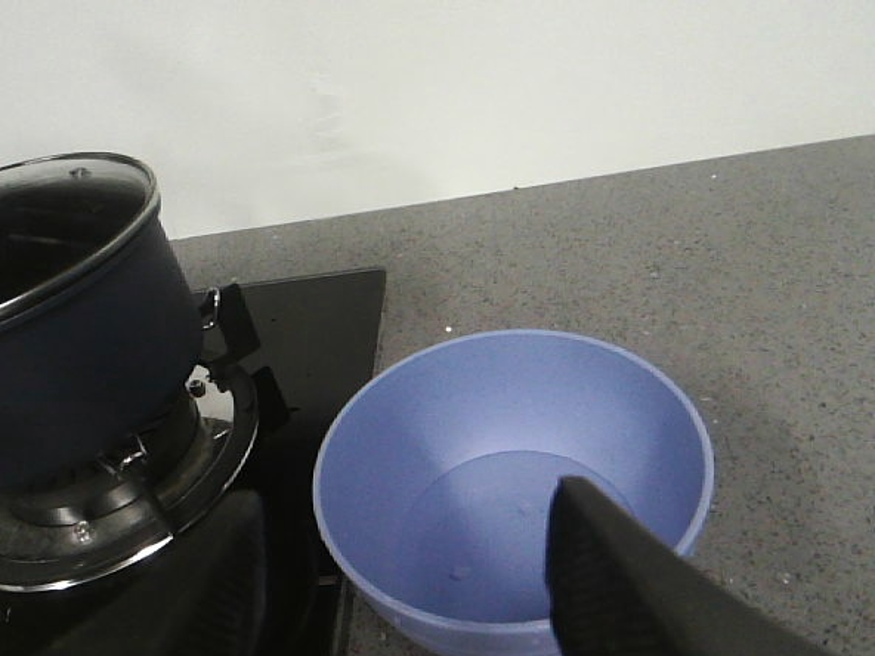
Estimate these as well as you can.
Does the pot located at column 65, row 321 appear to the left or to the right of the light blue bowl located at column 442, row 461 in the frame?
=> left
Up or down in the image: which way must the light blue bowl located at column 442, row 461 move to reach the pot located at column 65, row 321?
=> up
